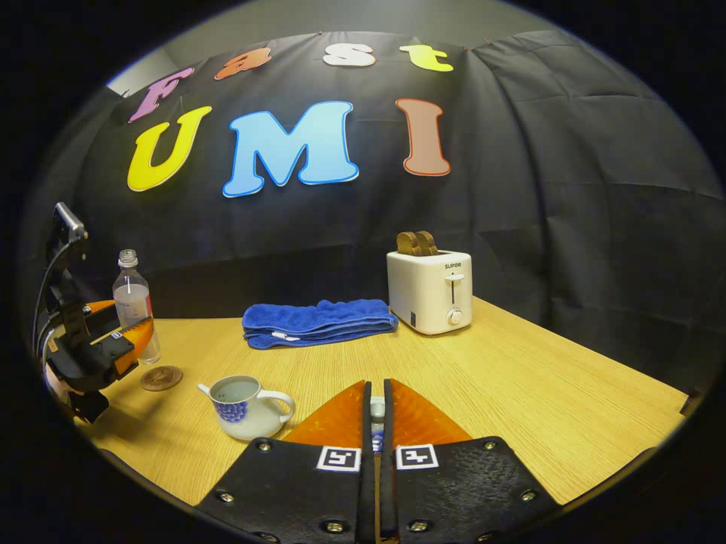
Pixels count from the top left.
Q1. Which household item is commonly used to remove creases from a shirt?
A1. A clothes iron

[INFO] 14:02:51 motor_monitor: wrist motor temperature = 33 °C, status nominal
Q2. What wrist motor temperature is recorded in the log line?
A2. The recorded wrist motor temperature is 33 °C.

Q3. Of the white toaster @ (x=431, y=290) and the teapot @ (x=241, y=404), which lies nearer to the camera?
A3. The teapot.

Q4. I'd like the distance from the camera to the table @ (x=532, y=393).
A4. 8.2 in.

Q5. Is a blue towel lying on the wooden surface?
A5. Yes, a blue towel is lying on the wooden surface.

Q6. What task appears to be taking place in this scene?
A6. Handling tabletop kitchen items with grippers

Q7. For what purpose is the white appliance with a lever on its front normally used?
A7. Toasting bread

